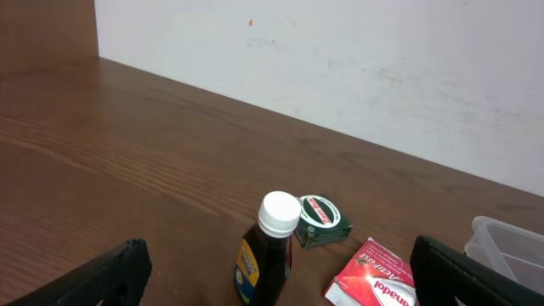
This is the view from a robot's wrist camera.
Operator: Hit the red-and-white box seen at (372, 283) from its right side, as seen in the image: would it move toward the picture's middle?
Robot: yes
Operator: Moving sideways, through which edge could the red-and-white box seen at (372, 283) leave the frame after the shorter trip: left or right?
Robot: right
